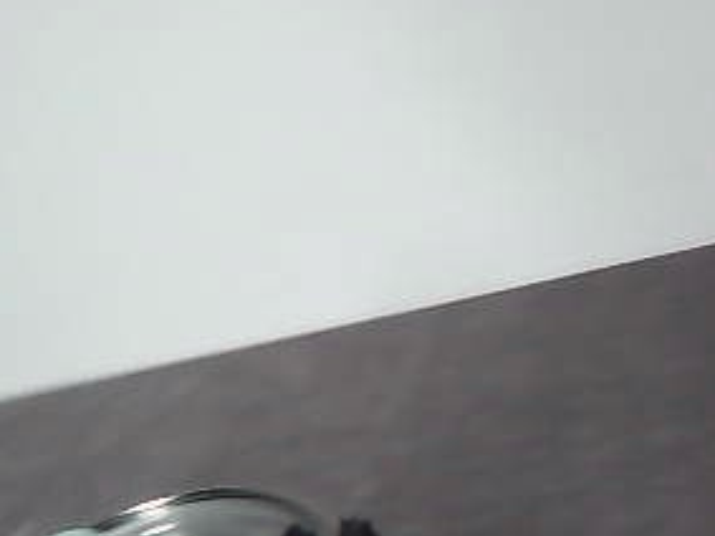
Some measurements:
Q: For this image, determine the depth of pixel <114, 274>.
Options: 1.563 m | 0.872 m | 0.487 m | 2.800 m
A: 0.872 m
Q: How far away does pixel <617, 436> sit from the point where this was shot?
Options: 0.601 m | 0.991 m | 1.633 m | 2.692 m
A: 0.601 m
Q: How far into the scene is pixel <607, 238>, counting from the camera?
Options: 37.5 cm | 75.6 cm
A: 75.6 cm
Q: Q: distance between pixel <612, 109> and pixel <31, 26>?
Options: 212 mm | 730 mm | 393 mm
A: 393 mm
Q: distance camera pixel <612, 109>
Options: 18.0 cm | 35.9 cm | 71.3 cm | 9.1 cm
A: 71.3 cm
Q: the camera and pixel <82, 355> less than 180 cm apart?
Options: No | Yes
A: Yes
